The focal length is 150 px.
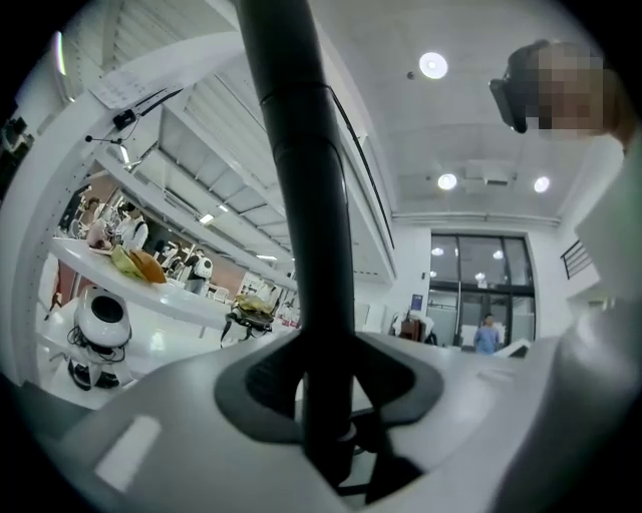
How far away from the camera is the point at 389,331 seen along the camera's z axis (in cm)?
376.6

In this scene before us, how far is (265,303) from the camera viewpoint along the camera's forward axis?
1046mm

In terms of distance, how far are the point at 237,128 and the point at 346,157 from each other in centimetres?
151.2

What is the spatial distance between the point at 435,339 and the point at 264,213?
454.6 centimetres

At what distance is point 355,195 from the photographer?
6.139ft

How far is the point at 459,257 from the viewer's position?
4.007m

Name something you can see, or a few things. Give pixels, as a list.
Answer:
- tube (306,200)

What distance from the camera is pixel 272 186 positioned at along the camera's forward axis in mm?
2386

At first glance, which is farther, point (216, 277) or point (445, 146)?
point (216, 277)

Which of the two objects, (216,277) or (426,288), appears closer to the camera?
(426,288)

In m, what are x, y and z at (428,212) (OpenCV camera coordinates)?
(3.412, -1.405, 4.389)

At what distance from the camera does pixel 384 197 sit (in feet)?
14.927

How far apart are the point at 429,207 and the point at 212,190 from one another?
6045 mm

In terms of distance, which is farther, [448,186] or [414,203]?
[414,203]

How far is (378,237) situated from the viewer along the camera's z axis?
2.769m

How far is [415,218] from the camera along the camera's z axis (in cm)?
473.8

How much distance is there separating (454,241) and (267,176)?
231.33 inches

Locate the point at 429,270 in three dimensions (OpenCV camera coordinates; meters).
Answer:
(3.176, 0.473, 4.112)
